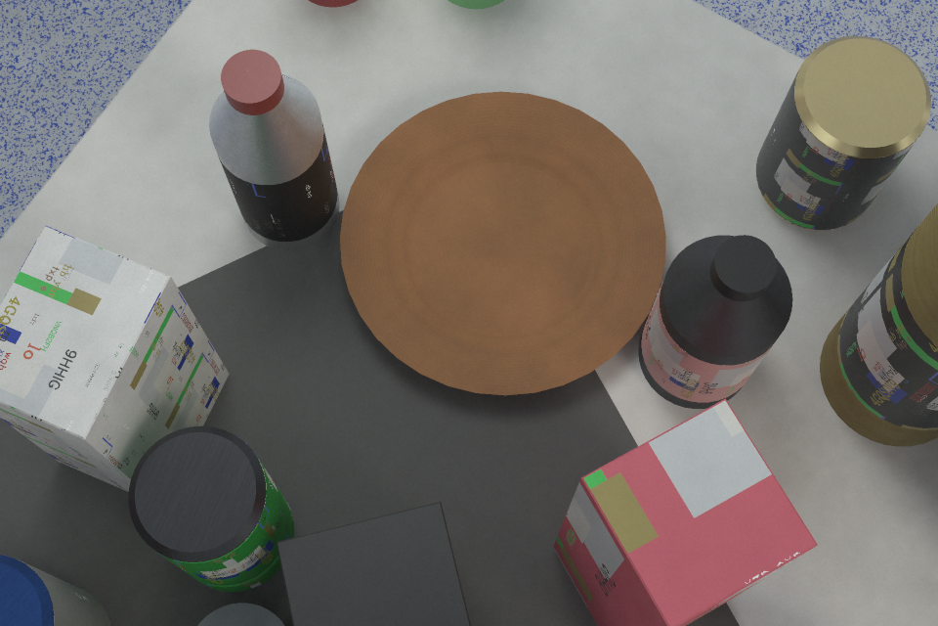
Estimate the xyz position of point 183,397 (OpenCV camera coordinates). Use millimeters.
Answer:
(-153, 45, 716)

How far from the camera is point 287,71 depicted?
0.848 m

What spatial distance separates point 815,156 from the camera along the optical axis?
0.732 metres

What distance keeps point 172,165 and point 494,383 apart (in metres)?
0.246

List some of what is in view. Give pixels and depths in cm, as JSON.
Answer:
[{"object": "box", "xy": [678, 525], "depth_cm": 56.4}]

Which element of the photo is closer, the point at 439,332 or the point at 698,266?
the point at 698,266

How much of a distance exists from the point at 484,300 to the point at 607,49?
0.189 m

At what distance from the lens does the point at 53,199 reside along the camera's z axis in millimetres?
820

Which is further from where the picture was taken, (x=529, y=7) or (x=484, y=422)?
(x=529, y=7)

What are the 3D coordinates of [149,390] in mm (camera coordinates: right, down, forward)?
(-158, 38, 660)

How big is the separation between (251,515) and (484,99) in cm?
31.6

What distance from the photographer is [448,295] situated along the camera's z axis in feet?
2.610

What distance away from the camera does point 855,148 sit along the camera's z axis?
0.712 metres

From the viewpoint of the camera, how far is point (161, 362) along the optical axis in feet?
2.170

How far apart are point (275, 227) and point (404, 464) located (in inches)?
6.12

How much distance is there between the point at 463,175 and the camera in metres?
0.821

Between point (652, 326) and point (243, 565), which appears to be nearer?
point (243, 565)

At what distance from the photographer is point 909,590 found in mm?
745
